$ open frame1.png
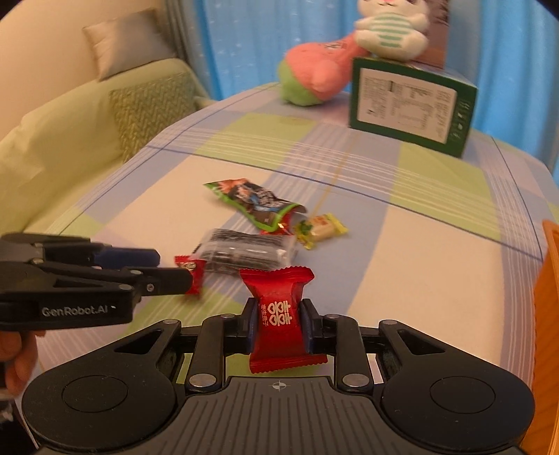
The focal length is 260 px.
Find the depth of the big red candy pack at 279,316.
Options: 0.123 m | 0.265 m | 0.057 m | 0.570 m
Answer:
0.123 m
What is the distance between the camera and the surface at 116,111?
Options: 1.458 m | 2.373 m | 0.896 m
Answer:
0.896 m
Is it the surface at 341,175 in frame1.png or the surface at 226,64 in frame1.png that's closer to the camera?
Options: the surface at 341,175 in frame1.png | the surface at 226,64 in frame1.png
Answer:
the surface at 341,175 in frame1.png
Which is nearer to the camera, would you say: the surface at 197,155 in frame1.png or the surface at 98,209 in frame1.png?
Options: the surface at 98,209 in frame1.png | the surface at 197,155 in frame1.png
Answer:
the surface at 98,209 in frame1.png
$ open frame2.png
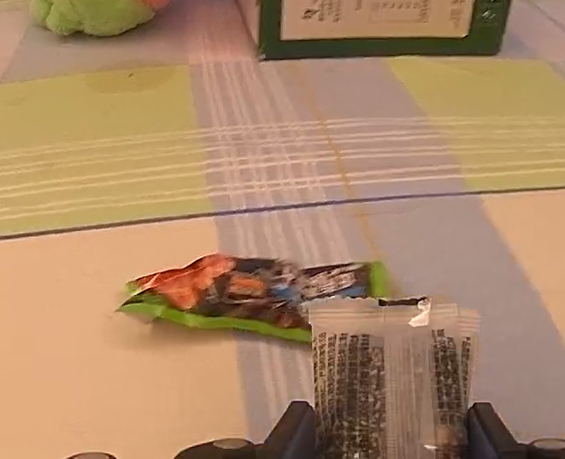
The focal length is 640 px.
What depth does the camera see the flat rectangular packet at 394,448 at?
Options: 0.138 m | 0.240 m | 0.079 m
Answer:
0.138 m
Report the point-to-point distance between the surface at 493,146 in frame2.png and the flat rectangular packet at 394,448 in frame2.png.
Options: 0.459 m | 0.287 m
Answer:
0.287 m
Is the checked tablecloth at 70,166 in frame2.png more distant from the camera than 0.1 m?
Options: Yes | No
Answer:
Yes
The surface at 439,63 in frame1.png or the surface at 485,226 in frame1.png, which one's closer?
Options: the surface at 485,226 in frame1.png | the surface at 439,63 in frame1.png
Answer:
the surface at 485,226 in frame1.png
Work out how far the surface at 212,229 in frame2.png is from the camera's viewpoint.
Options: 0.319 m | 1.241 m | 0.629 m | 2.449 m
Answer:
0.319 m
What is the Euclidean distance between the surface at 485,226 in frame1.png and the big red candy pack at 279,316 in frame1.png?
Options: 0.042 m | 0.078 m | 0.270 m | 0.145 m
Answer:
0.270 m
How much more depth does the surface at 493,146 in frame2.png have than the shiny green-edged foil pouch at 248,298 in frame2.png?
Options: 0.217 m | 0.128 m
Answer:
0.128 m
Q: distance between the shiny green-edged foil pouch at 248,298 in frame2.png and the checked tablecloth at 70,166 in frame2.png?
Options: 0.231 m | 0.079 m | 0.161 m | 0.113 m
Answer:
0.161 m
